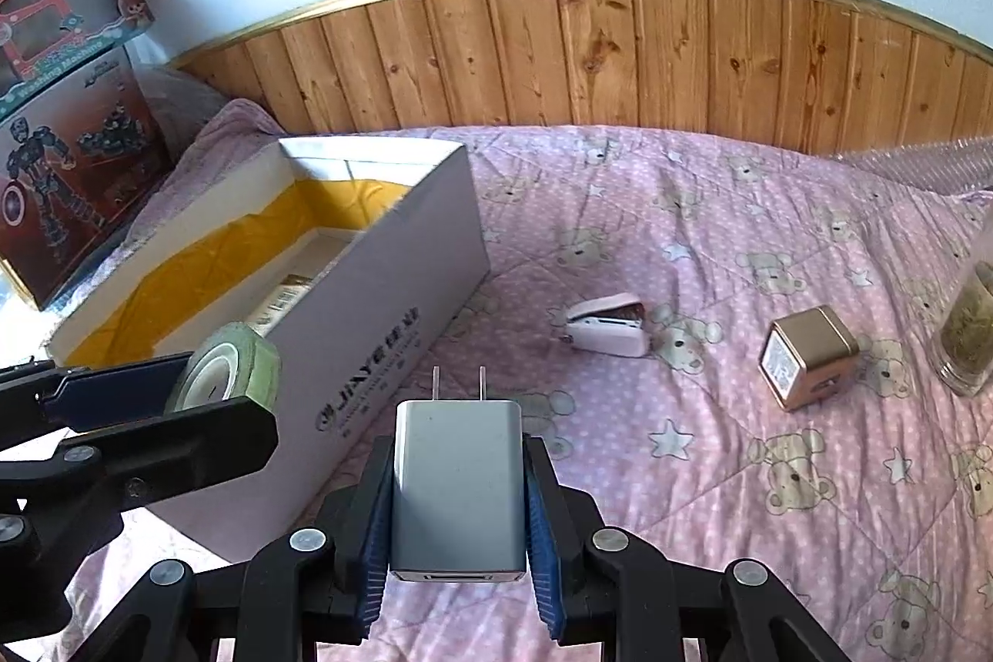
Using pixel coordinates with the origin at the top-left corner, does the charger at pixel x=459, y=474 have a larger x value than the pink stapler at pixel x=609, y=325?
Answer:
no
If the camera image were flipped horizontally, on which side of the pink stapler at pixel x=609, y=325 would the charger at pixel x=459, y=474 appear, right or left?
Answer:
right
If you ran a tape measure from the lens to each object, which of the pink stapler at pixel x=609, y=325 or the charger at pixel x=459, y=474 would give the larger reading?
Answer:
the pink stapler
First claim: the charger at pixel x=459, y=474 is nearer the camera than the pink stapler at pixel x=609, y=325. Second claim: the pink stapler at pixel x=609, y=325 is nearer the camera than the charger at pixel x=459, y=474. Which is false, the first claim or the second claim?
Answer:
the second claim
